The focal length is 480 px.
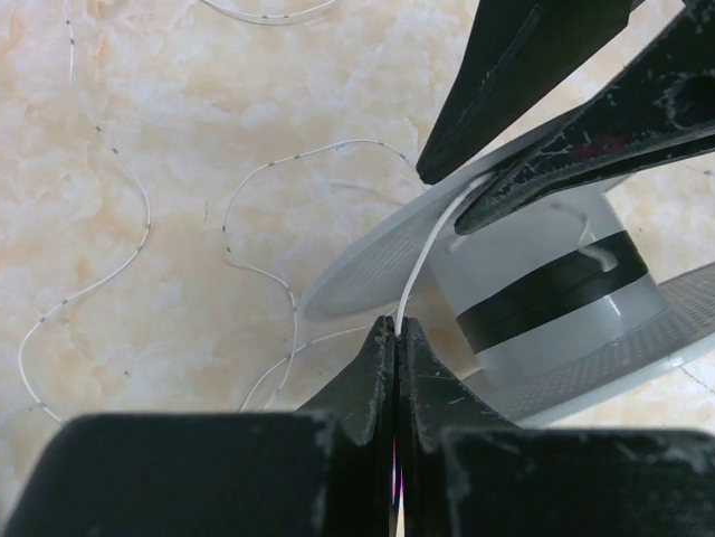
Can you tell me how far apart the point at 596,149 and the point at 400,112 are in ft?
0.836

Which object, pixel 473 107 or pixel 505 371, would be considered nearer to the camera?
pixel 473 107

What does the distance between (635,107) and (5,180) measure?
346mm

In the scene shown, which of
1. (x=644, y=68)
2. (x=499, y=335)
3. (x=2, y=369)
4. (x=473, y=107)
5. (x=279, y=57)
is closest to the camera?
(x=644, y=68)

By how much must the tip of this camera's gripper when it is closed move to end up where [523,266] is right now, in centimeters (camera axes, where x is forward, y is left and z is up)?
(1.1, -4.3, 2.0)

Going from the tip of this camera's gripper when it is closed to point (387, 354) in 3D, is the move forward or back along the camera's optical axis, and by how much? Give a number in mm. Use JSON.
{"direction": "back", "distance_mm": 34}

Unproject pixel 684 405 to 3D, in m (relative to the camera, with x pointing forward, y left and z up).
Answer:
(0.302, -0.218, -0.092)

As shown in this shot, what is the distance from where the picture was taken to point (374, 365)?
106mm

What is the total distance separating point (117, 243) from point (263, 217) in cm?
8.7

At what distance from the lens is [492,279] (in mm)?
167

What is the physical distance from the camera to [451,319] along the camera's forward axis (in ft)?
1.000

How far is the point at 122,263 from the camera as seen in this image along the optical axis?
0.301m

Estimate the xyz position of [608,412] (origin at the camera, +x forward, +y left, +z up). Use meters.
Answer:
(0.299, -0.163, -0.093)

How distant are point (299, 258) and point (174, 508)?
0.908 ft

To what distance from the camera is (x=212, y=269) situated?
0.993 ft

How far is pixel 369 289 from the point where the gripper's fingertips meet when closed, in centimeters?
2.9

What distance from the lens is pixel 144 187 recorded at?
31.0cm

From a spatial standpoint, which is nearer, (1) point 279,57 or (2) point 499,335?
(2) point 499,335

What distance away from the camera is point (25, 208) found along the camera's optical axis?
0.996ft

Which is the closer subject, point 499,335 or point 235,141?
point 499,335

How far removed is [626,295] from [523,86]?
0.075m

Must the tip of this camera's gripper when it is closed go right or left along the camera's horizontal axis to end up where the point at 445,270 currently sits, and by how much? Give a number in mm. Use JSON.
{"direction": "right", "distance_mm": 20}

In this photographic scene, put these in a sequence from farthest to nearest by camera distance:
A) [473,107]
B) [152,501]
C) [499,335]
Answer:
[499,335] > [473,107] > [152,501]

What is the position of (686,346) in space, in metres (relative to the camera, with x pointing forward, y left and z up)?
(0.110, -0.080, -0.019)

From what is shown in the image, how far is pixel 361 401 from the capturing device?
0.283ft

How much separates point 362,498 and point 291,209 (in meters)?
0.271

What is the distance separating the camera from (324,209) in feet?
1.028
